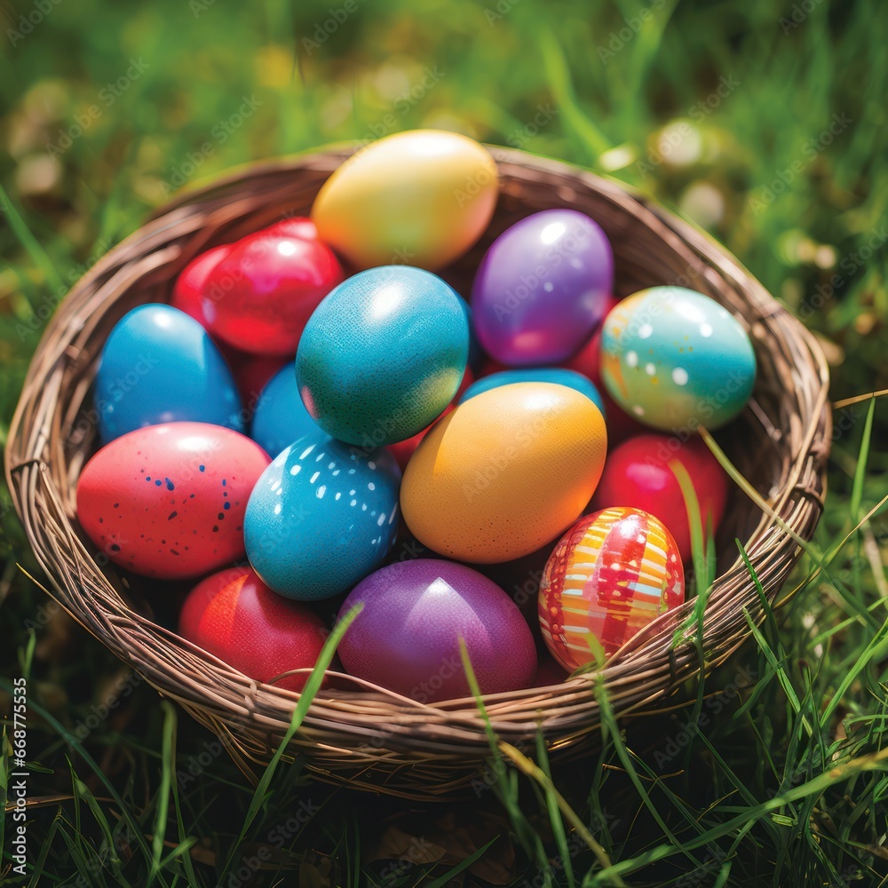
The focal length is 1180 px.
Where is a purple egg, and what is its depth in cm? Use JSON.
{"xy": [434, 631], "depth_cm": 29.6}
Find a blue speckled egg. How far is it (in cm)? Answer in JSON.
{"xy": [383, 354], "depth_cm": 30.4}
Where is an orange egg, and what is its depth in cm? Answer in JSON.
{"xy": [505, 471], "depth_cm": 30.6}
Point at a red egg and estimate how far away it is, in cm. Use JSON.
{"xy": [170, 497], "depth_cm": 31.3}
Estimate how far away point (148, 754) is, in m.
0.333
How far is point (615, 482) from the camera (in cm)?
33.5
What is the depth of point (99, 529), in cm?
31.9
